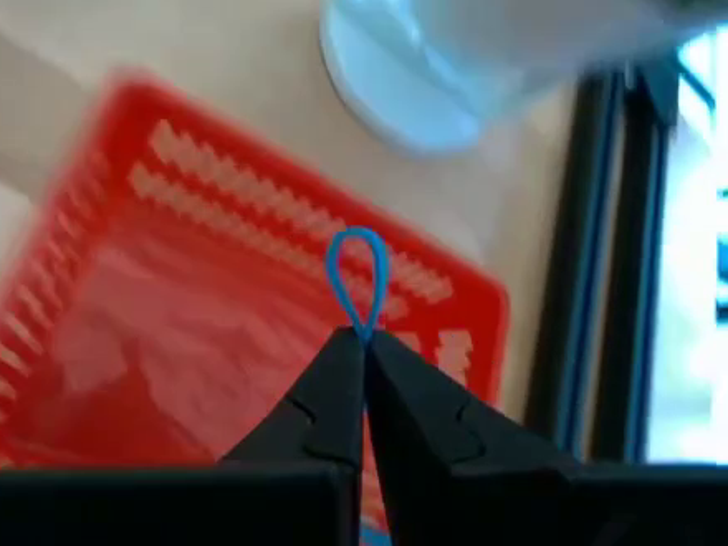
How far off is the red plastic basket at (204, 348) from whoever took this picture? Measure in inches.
Looks like 7.5in.

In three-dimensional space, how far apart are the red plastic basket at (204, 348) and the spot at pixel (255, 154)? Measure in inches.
It's about 3.0in.

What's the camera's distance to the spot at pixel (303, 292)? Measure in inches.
Looks like 8.6in.

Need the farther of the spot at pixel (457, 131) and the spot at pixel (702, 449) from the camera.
The spot at pixel (702, 449) sits farther back.

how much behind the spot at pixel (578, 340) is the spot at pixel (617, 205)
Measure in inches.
2.3in more distance.

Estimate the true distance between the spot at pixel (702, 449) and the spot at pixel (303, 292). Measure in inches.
roughly 11.4in

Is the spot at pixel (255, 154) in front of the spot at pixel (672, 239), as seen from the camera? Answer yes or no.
Yes

